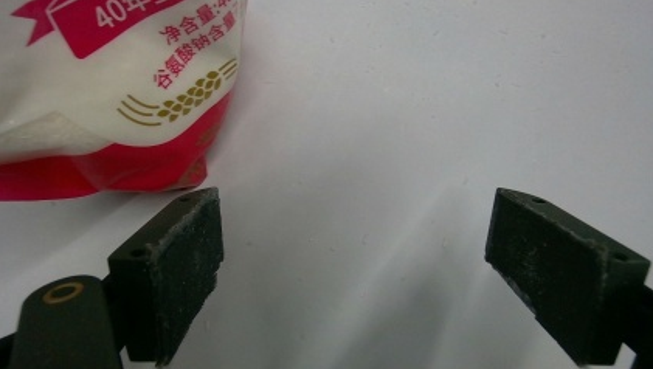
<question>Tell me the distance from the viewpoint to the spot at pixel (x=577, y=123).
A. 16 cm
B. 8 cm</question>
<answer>A</answer>
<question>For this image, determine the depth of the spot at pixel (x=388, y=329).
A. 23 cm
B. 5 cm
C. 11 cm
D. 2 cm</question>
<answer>C</answer>
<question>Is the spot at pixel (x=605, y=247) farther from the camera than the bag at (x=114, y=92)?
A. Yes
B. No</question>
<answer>B</answer>
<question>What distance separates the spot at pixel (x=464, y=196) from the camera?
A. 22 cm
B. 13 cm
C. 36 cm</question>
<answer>B</answer>
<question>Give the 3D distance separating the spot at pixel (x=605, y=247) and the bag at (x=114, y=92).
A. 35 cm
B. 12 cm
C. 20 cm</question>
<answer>B</answer>
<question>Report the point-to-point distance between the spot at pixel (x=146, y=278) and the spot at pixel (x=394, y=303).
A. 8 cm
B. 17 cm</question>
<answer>A</answer>
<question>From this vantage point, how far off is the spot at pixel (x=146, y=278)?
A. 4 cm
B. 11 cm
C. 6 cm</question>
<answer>C</answer>
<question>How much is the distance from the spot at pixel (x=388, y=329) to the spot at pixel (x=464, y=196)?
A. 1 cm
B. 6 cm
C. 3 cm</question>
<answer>B</answer>
